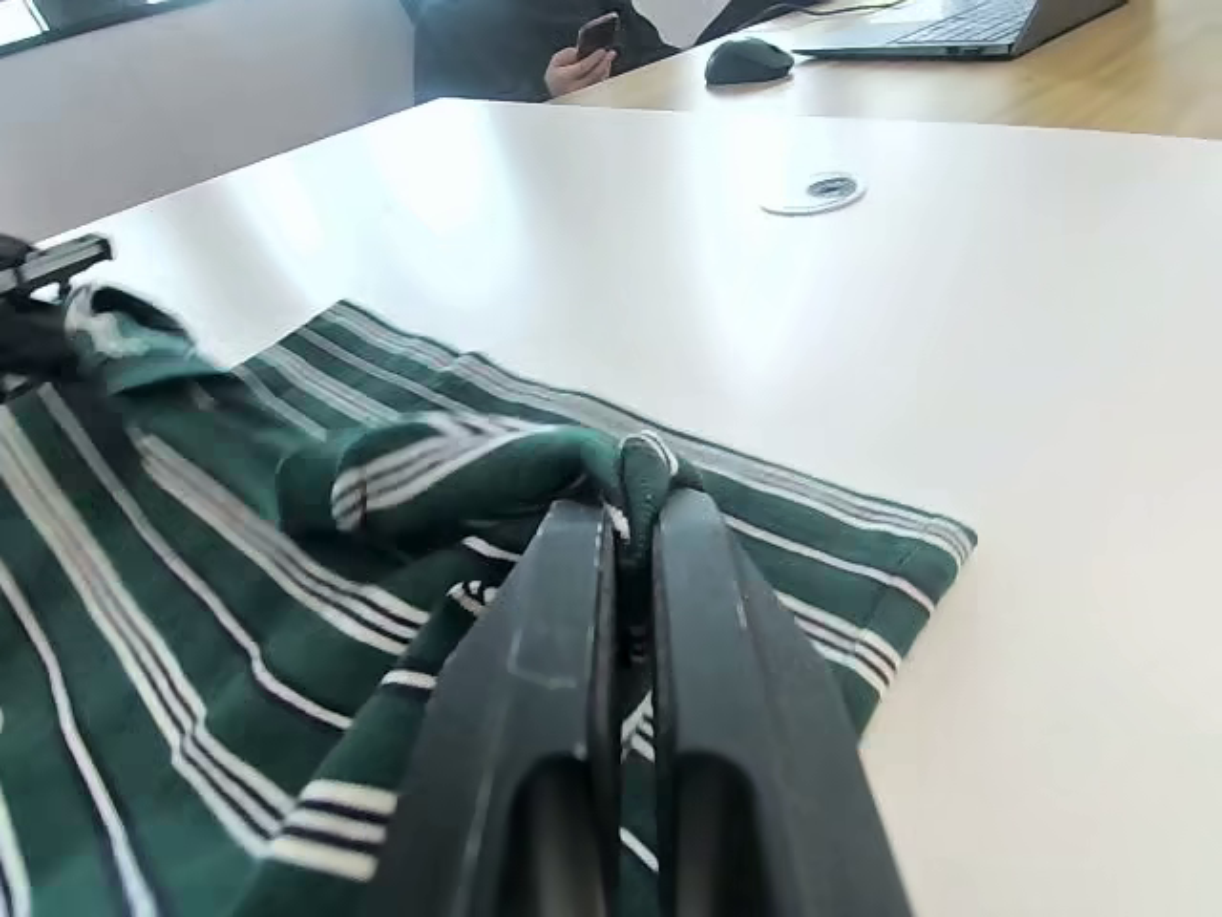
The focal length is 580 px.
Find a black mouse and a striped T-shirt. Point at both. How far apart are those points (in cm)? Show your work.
Black mouse: pixel (739, 58), depth ≈ 60.1 cm
Striped T-shirt: pixel (252, 554), depth ≈ 19.3 cm
Difference in the image plane ≈ 52.5 cm
Depth difference = 60.1 − 19.3 = 40.8 cm
Total distance = √(difference in the image plane² + depth difference²) = √(52.5² + 40.8²) = 66.5 cm
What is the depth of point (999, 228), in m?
0.262
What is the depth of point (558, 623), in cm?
6.5
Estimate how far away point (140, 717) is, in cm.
15.9
